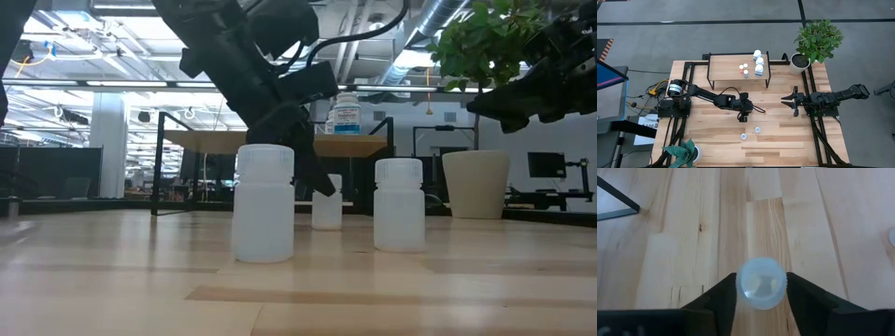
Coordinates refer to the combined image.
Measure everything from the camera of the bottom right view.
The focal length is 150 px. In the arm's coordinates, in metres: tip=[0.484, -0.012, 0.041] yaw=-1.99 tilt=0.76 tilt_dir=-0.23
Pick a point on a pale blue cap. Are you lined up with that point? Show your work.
Pale blue cap: pixel (761, 283)
Spot straight below the gripper: (761, 280)
Gap right in the picture ≈ 0.002 m
Gap up in the picture ≈ -0.007 m
Picture right, in the arm's axes = (cos(yaw), sin(yaw)) = (cos(-1.99), sin(-1.99)) = (-0.407, -0.913)
Picture up, in the arm's axes = (-sin(yaw), cos(yaw)) = (0.913, -0.407)
Move = gap right × picture right + gap up × picture up = 0.002 × (-0.407, -0.913) + (-0.007) × (0.913, -0.407) = (-0.007, 0.001) m
Goal = tip + move = (0.484, -0.012) + (-0.007, 0.001) = (0.477, -0.011) m
Length of the move = √((-0.007)² + 0.001²) = 0.007 m
Lined up (within 0.02 m)? 0.007 < 0.02, so yes
